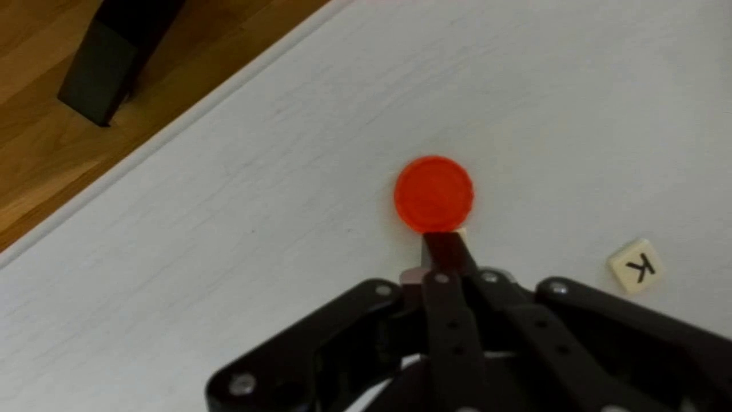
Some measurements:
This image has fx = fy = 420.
Operator: So how far away from us is the red token at (433, 195) in this picture? Measure in mm. No need to be exact.
Robot: 172 mm
Operator: So how far away from us is pixel (396, 165) in this picture? Measure in mm. No need to be exact.
Robot: 169 mm
Operator: So how far away from us is pixel (609, 115) in this picture? Measure in mm. No need to be exact.
Robot: 170 mm
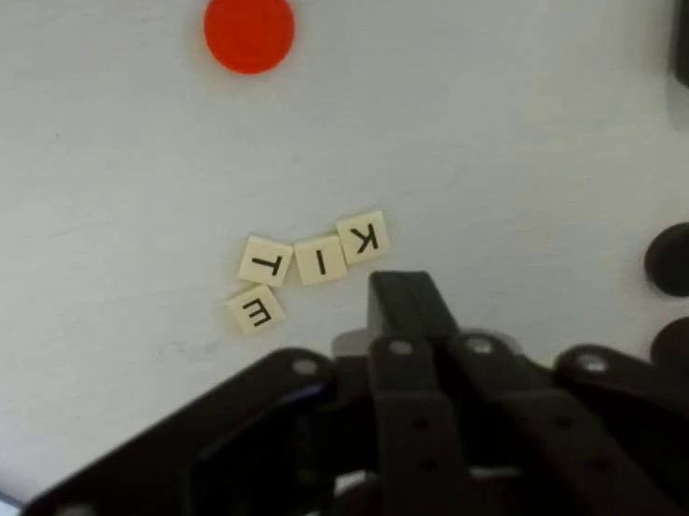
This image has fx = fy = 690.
Operator: So how far away from us is the letter tiles at (320, 258) in this picture? Measure in mm. No need to be exact.
Robot: 283 mm
Operator: So how far away from us is pixel (204, 389) in this picture? Measure in mm. No need to be exact.
Robot: 305 mm
Operator: So how far away from us is pixel (651, 190) in this picture? Measure in mm. No need to be exact.
Robot: 289 mm
